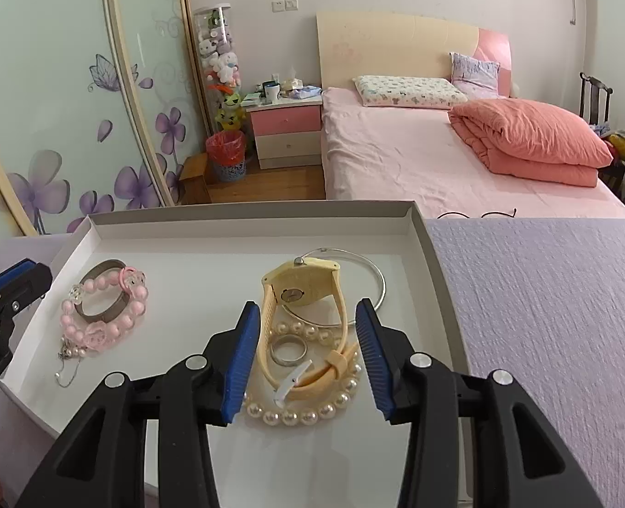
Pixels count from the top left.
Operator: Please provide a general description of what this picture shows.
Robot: The picture shows a black gripper with blue fingertip pads over a shallow white box holding a watch, bracelets and other jewellery, with a bedroom containing a pink bed in the background.
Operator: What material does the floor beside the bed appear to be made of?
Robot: The floor beside the bed appears to be made of wood or a wood-look laminate.
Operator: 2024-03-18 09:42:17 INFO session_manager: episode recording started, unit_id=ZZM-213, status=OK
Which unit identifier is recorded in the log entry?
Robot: The unit identifier recorded in the log entry is ZZM-213.
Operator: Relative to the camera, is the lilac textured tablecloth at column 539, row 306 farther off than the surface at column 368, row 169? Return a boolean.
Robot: false
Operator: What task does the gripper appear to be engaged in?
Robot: The gripper appears to be picking up or placing a watch among the jewellery in a shallow box.
